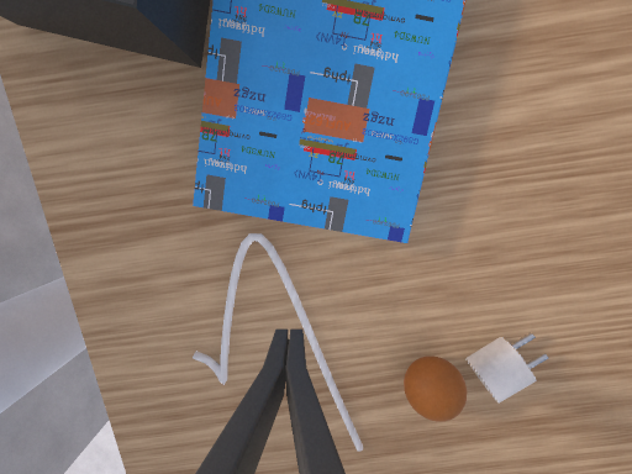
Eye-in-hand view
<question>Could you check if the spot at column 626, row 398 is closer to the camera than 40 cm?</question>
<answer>Yes</answer>
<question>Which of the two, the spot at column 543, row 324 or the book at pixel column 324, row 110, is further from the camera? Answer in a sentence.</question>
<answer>Measured from the camera, the farther of the spot at column 543, row 324 and the book at pixel column 324, row 110 is the spot at column 543, row 324.</answer>
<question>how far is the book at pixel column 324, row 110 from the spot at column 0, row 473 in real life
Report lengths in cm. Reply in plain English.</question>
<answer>Straight-line distance, the spot at column 0, row 473 to the book at pixel column 324, row 110: 65.3 cm.</answer>
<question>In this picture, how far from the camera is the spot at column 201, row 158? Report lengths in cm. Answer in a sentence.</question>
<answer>The distance from the camera to the spot at column 201, row 158 is 17.9 cm.</answer>
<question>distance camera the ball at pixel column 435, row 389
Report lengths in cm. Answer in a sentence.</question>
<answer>The depth of the ball at pixel column 435, row 389 is 19.4 cm.</answer>
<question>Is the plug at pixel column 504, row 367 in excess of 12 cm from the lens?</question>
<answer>Yes</answer>
